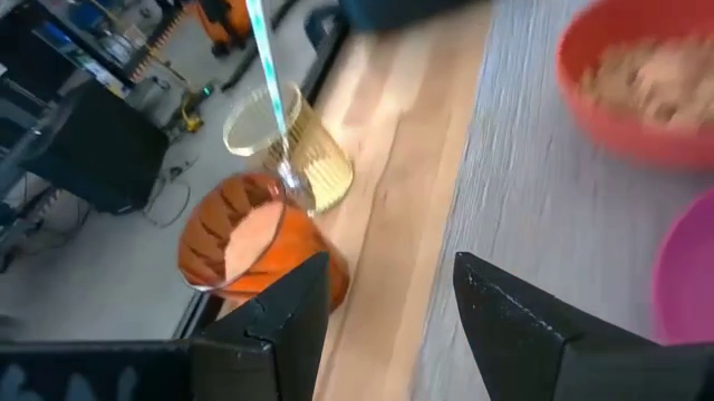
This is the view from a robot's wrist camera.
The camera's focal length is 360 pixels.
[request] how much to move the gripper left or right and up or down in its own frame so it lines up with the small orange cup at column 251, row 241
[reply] left 9.1 centimetres, then down 6.1 centimetres
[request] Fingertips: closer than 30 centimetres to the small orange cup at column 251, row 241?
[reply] yes
